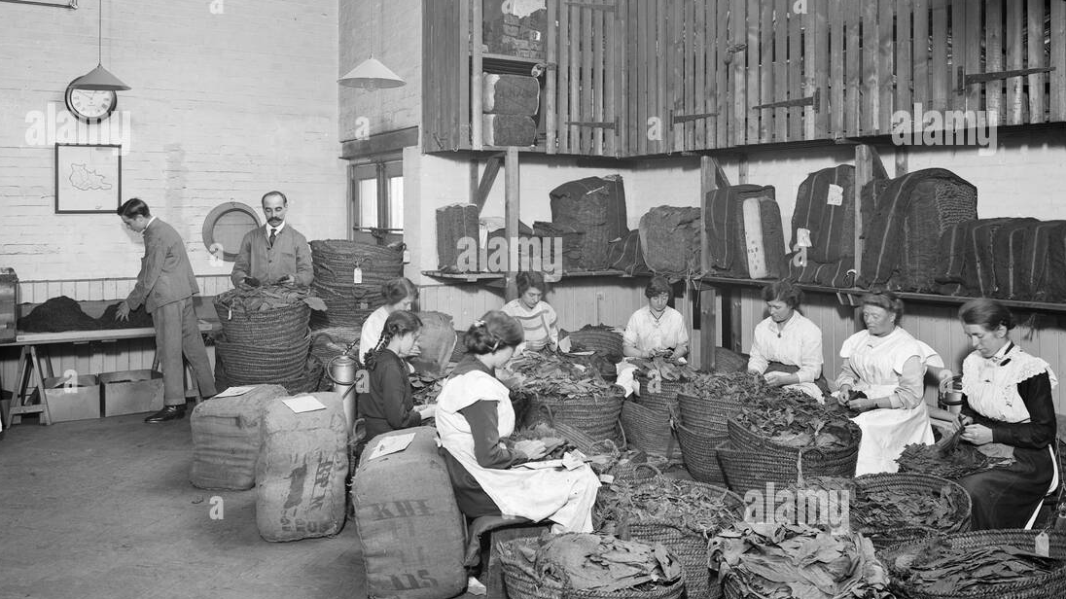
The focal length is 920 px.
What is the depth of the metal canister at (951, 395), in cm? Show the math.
Edges: (951, 375), (950, 413)
Physical span ≈ 22.1 cm
Span in pixels = √((951 - 950)² + (413 - 375)²) = 38 px
Distance from the camera = focal length · physical span / span in pixels = 920 · 22.1 / 38 = 535.1 cm
